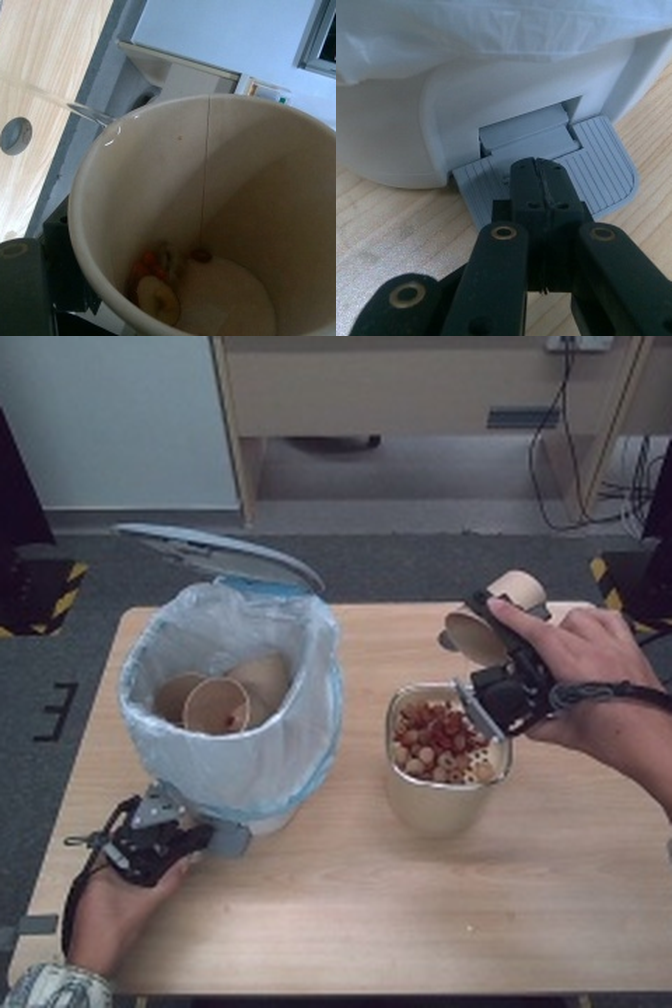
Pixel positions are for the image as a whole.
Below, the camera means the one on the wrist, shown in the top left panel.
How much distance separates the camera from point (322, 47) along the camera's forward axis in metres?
1.326

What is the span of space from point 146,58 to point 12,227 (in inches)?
55.27

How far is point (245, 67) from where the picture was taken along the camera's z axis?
56.30 inches

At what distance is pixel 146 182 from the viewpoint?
10.4 cm

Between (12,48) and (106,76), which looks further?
(106,76)

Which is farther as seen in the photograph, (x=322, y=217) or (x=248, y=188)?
(x=248, y=188)

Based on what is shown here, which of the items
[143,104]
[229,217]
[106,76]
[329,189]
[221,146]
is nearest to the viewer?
[329,189]

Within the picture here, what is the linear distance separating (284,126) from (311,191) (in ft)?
0.071

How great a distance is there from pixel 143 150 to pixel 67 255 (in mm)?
38

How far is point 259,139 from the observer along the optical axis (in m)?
0.103

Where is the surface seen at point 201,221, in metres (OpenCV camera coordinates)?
(0.015, 0.025, 0.139)

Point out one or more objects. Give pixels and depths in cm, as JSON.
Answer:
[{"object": "paper cup", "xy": [283, 210], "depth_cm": 10.8}]

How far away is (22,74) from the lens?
1.192ft

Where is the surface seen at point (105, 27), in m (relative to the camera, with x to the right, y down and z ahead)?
(-0.299, -0.684, 1.495)

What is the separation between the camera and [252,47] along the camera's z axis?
1422 millimetres

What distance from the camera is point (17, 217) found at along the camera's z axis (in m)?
0.447

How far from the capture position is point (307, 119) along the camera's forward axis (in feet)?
0.290

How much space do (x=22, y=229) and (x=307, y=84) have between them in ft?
4.291
